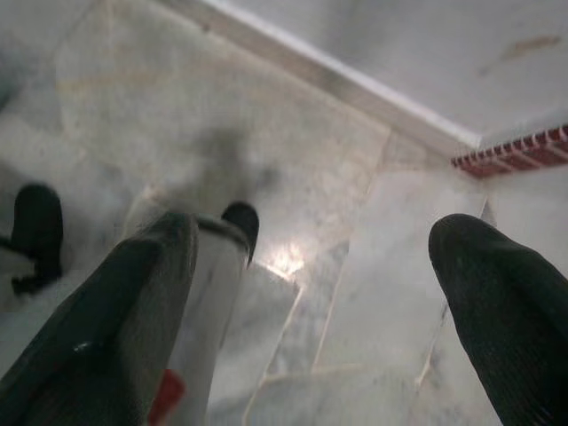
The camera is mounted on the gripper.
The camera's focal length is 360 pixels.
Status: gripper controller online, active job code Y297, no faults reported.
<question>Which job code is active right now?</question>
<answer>Y297</answer>
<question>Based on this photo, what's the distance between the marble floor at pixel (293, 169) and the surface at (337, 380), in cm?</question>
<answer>37.9cm</answer>
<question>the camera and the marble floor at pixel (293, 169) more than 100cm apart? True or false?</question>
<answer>false</answer>
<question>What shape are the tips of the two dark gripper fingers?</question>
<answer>Rounded</answer>
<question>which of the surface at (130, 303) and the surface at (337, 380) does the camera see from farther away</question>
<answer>the surface at (337, 380)</answer>
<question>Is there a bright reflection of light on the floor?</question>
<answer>Yes, there is</answer>
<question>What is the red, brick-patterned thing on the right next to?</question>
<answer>It is next to the pale wall.</answer>
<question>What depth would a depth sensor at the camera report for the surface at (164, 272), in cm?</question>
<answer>7.5cm</answer>
